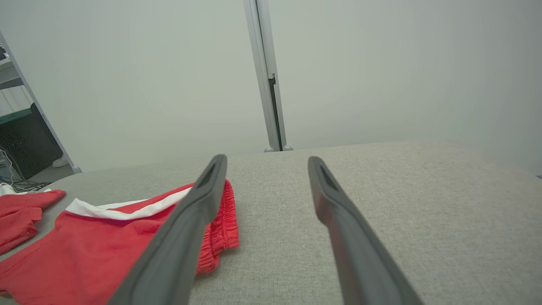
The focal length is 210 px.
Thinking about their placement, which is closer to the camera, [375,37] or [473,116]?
[375,37]

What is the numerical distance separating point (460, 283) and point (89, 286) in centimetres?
35.6

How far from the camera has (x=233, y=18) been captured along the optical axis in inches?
23.52

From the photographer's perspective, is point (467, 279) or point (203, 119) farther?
point (203, 119)

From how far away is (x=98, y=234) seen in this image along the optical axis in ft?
0.876

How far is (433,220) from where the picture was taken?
9.08 inches

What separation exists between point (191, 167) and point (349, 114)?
0.510m

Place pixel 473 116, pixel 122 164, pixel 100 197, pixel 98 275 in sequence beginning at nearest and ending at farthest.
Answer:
pixel 98 275
pixel 100 197
pixel 473 116
pixel 122 164

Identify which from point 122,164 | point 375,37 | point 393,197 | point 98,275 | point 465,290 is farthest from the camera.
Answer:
point 122,164

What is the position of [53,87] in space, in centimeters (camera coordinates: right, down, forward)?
(-86.4, -25.3, 77.9)

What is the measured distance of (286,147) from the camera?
0.754m

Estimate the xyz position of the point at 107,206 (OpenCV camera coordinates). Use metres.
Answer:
(-0.283, 0.097, 0.350)

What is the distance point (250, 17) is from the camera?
592 mm

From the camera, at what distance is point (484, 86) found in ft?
1.887

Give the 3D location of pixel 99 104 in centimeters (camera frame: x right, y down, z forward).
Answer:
(-66.5, -17.9, 78.6)

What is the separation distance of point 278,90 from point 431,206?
52.8 centimetres

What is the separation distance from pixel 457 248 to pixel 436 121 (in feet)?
1.937

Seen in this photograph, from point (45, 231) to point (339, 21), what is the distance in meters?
0.785

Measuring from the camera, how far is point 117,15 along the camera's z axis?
25.03 inches

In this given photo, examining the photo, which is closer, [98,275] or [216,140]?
[98,275]

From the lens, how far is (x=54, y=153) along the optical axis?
1.664m

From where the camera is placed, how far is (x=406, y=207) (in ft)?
0.832

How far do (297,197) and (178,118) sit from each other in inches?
24.75
